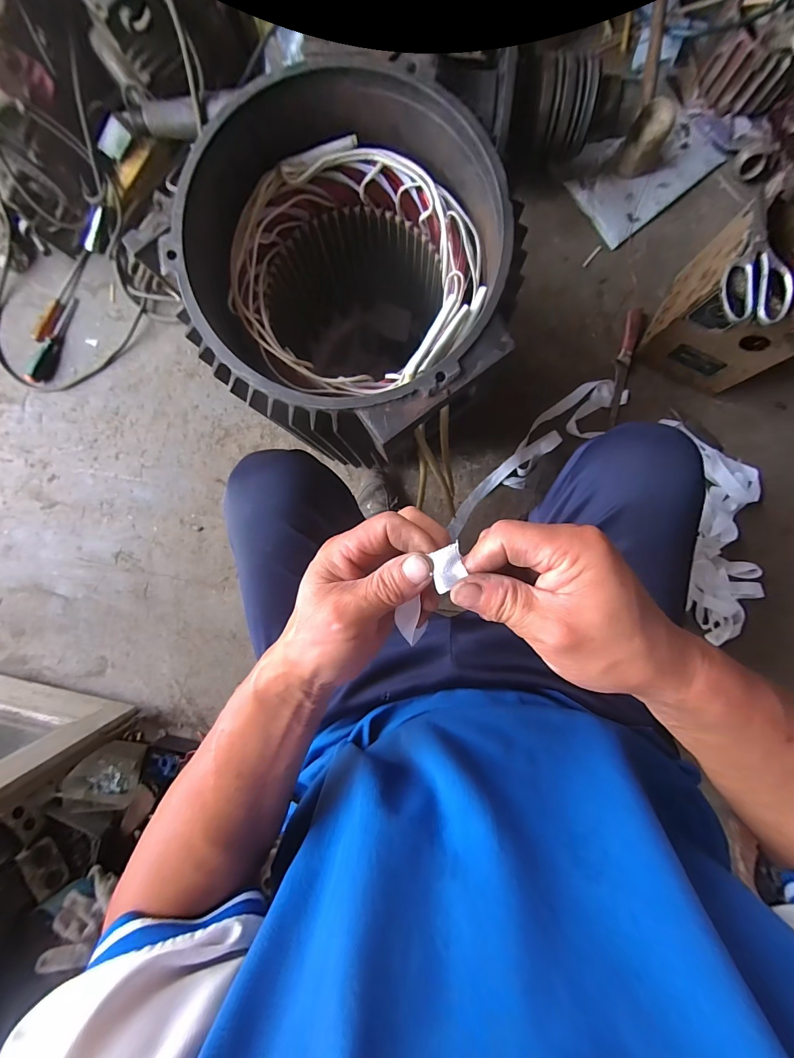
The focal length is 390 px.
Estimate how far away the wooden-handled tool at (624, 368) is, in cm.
81.0
